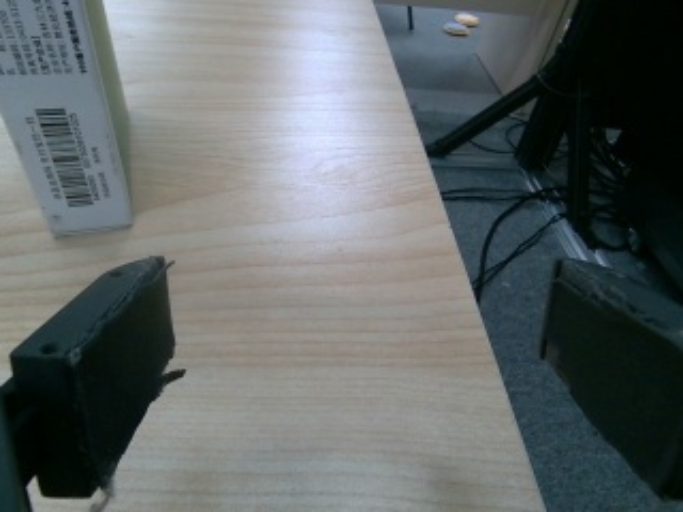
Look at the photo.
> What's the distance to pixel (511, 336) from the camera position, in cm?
92.5 cm
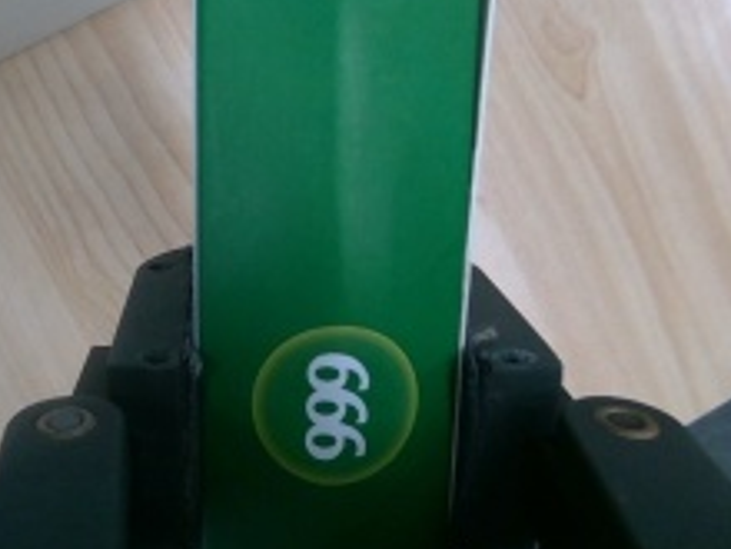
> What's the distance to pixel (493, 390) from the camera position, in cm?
8.0 cm
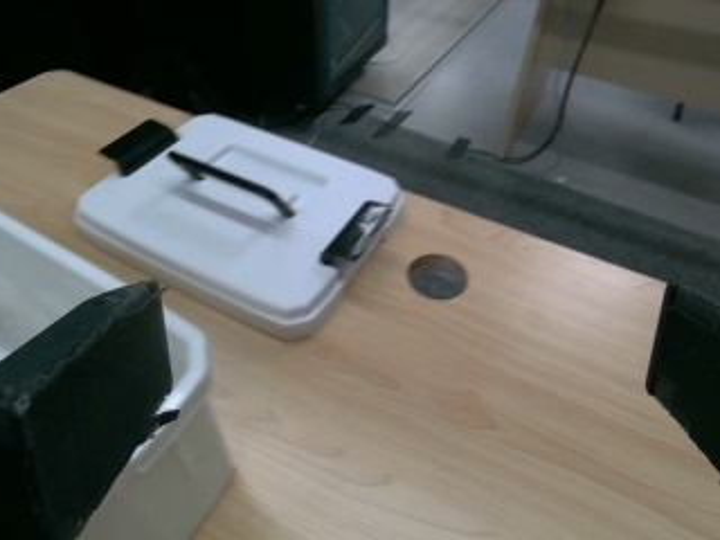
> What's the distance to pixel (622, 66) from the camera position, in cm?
123.5 cm
